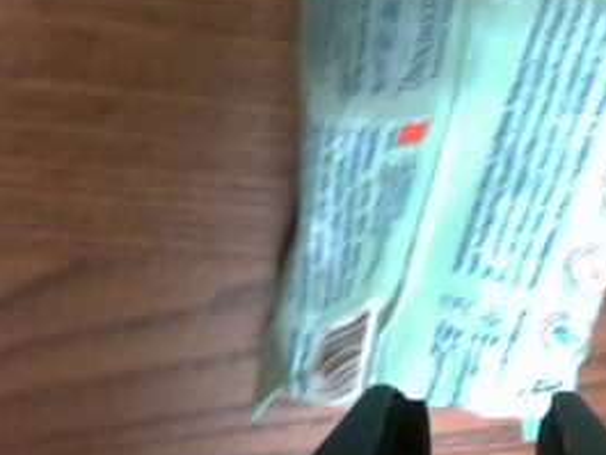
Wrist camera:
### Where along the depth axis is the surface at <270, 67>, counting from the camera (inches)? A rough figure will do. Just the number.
6

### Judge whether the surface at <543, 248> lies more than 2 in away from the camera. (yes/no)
Yes.

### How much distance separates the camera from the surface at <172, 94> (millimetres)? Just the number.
158

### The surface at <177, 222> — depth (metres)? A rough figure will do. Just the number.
0.17

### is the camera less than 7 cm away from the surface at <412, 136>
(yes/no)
No.

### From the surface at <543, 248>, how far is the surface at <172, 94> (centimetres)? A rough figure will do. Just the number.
8

